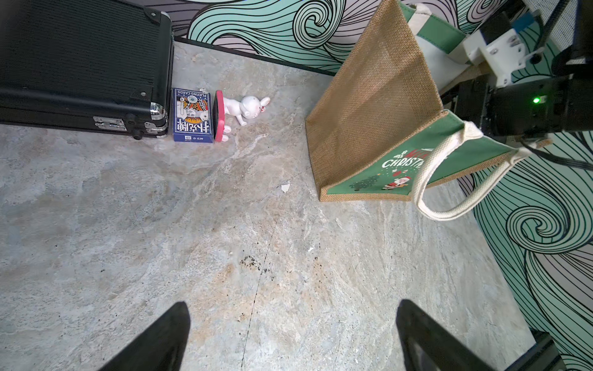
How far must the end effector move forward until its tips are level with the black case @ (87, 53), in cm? About 25.9 centimetres
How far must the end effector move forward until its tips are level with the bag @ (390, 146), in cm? About 19.4 centimetres
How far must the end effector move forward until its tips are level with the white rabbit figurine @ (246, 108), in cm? About 33.1 centimetres
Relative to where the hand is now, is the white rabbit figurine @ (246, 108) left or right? Left
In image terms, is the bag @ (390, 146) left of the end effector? Nope
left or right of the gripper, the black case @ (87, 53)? Left
